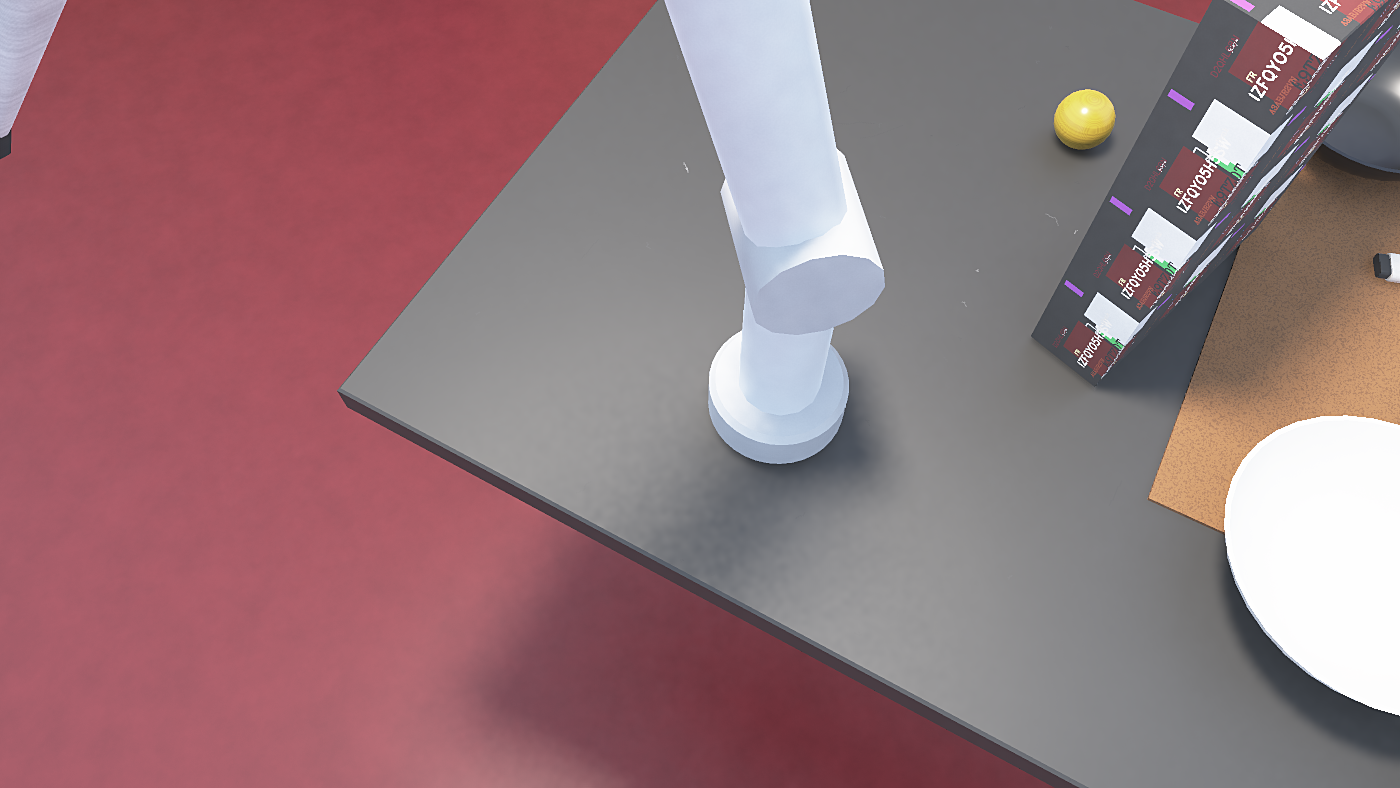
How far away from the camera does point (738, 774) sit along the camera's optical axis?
1.338 metres

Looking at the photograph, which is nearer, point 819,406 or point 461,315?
point 819,406

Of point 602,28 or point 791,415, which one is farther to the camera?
point 602,28

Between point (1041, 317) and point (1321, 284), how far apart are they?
21.5cm

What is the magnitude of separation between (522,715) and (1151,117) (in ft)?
3.653

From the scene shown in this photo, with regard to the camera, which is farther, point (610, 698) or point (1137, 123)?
point (610, 698)

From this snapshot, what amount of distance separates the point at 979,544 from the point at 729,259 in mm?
259

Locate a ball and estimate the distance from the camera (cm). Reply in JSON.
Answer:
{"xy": [1084, 119], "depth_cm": 75.7}

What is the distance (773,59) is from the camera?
38.4 cm

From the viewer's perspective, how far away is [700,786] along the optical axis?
52.40 inches

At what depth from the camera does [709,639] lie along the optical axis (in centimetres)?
142.1

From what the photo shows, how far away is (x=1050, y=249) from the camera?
746mm

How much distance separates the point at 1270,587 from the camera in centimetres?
62.0

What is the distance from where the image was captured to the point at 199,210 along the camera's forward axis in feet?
5.781

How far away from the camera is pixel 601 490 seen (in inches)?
25.78

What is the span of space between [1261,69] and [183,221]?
1.706 meters

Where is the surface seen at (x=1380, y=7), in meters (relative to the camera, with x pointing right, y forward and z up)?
(0.295, 0.455, 0.168)

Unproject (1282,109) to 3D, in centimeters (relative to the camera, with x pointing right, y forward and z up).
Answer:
(26.0, 46.7, 12.7)
